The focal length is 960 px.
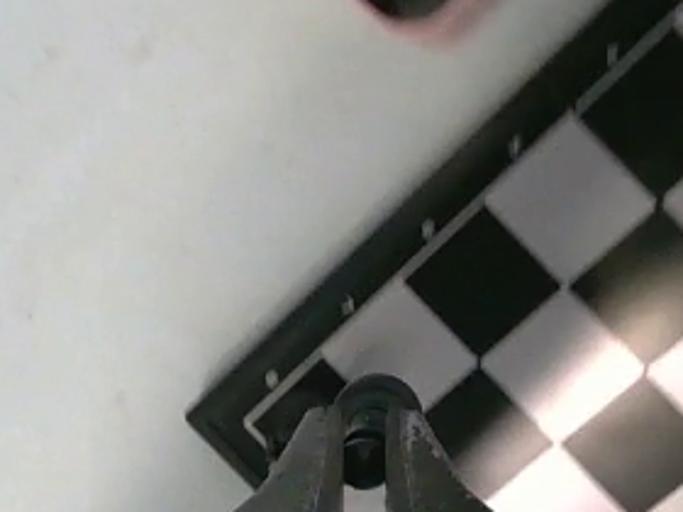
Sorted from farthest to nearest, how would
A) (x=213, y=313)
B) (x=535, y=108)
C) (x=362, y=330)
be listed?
(x=213, y=313), (x=362, y=330), (x=535, y=108)

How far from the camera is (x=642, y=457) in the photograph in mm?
256

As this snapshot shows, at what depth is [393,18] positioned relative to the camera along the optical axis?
0.25 metres

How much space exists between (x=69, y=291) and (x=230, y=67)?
0.09 meters

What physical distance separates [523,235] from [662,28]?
2.44 inches

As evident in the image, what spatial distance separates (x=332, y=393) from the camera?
0.27m

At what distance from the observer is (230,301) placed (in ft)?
0.95

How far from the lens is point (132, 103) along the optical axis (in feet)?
0.94

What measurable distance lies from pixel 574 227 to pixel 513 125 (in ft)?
0.10

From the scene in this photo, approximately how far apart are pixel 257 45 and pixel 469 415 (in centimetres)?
12.0

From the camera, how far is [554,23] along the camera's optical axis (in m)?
0.26

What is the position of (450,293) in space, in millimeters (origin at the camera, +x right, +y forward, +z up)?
(30, 260, -11)

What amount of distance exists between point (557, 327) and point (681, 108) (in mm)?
65

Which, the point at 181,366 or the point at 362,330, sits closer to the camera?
the point at 362,330

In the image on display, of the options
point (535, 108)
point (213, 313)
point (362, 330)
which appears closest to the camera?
point (535, 108)

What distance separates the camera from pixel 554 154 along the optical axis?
24.8cm

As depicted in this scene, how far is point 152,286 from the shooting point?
295mm

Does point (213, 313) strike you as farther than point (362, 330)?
Yes

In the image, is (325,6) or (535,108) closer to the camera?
(535,108)

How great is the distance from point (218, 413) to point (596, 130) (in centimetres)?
13.4

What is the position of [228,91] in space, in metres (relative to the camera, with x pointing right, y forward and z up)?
(-0.032, 0.280, 0.047)

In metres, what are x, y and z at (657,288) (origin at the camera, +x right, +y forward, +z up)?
(0.083, 0.247, -0.009)

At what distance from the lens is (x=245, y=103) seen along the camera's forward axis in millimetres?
279
